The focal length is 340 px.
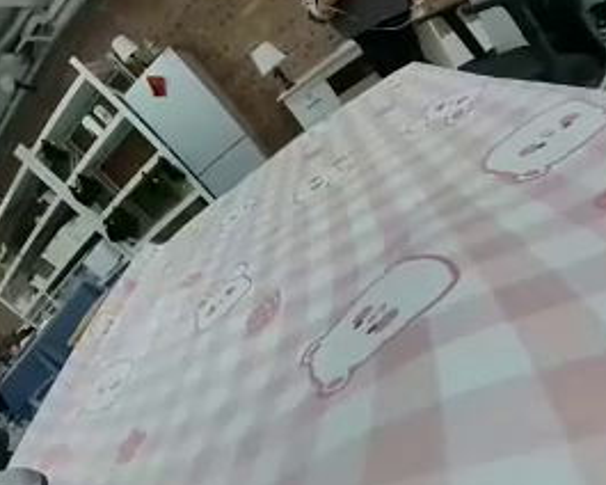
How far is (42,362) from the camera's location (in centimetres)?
146.0

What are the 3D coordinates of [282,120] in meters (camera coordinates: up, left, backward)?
(1.093, 0.164, -3.143)

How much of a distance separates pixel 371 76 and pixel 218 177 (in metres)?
1.472

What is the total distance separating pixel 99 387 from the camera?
331 mm

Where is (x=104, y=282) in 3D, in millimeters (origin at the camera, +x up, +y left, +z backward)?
(-319, 1955, -3054)

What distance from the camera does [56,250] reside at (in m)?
2.973

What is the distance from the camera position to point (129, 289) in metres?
0.630

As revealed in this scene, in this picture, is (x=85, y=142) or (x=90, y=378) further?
(x=85, y=142)

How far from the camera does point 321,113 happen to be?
260.3cm

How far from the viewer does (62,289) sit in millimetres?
3174

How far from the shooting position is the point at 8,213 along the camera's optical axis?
2851 mm

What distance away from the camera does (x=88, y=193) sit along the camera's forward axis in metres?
2.725

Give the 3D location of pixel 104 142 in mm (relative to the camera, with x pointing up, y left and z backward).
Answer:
(893, 1575, -2600)

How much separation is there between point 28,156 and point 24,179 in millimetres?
297

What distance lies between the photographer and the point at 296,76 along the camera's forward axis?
297.7 cm

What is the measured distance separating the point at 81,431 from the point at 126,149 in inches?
132.43

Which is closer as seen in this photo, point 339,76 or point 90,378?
point 90,378

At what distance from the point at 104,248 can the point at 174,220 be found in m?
0.748

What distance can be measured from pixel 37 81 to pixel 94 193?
55.14 inches

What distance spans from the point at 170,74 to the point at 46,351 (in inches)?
80.16
